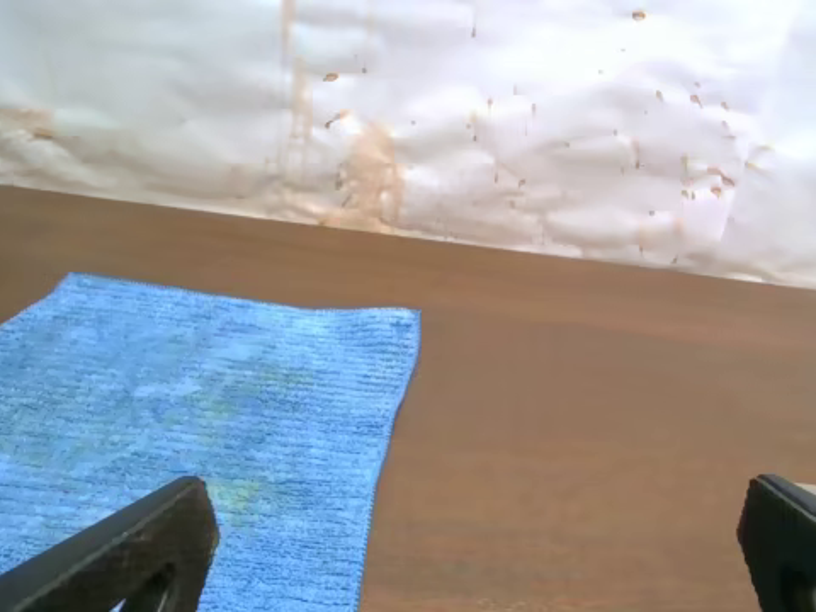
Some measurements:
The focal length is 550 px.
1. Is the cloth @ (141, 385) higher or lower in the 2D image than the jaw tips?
Higher.
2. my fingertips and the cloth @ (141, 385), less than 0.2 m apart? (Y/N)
N.
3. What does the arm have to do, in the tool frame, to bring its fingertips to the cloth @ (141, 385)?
Left 0.227 m, down 0.132 m and forward 0.215 m.
